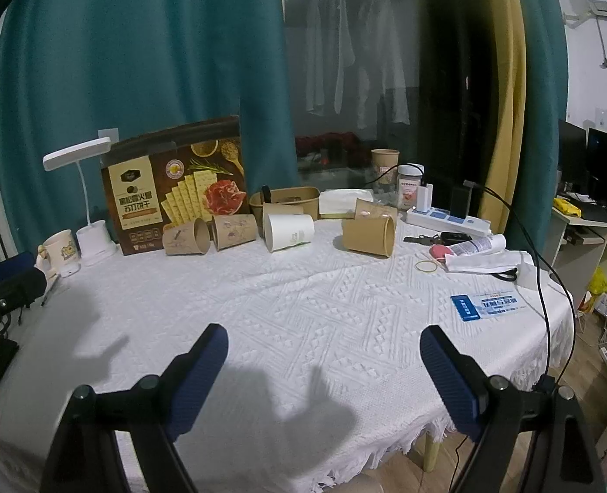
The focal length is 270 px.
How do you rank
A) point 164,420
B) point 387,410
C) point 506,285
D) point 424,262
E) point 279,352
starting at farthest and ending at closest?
point 424,262, point 506,285, point 279,352, point 387,410, point 164,420

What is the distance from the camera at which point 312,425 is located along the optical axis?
205 mm

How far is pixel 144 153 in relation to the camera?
0.461 m

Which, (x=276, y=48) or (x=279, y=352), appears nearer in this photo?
(x=279, y=352)

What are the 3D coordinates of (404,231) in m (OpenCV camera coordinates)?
(0.212, -0.032, 0.535)

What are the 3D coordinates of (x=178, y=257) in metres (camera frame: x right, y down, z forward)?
(-0.262, 0.022, 0.515)

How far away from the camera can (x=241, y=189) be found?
0.548 m

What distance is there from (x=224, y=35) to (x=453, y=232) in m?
0.681

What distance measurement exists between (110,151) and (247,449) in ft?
1.927

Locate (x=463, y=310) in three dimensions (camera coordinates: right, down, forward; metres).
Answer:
(0.216, 0.086, 0.309)

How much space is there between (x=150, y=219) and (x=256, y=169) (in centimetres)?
28.0

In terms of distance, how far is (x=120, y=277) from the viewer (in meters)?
0.454

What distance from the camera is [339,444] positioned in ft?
0.604

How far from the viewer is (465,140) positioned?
0.874 meters

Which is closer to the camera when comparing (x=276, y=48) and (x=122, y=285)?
(x=122, y=285)

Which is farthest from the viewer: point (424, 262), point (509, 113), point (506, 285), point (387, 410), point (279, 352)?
point (509, 113)

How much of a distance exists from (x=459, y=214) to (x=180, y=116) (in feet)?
2.276

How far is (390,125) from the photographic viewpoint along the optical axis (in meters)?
1.158

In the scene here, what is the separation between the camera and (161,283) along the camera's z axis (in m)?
0.433

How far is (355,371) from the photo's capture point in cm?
25.6

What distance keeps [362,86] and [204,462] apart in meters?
1.271

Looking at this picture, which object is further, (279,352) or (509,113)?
(509,113)

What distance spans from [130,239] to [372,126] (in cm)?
106.7
